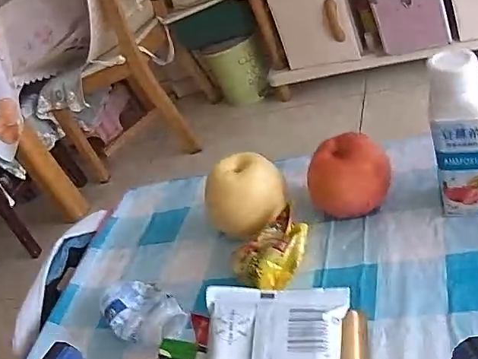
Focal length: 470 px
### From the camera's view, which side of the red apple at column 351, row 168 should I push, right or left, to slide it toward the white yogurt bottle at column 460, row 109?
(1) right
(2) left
2

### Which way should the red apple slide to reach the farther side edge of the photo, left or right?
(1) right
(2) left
2

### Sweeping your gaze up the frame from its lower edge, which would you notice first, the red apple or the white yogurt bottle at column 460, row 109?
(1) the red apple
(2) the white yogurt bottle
1

